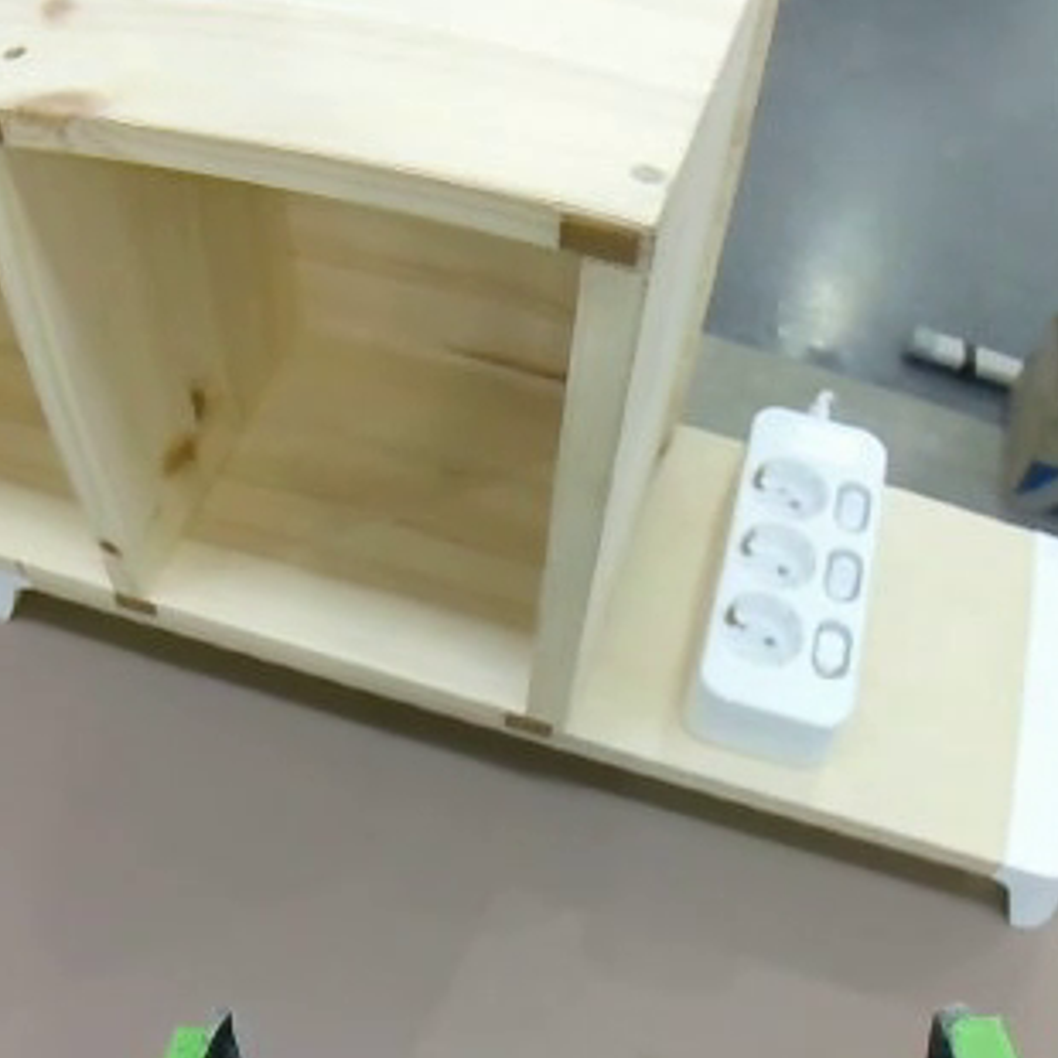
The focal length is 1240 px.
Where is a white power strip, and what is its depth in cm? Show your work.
Pixel: (776, 687)
Edges: (721, 558), (868, 591)
Apparent size = √((868 − 721)² + (591 − 558)²) = 151 px
Actual size ≈ 6.9 cm
Distance = focal length × actual size / apparent size = 1240 × 6.9 / 151 = 56.7 cm
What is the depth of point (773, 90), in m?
2.37
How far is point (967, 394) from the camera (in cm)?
197.4
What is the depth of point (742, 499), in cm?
57.6
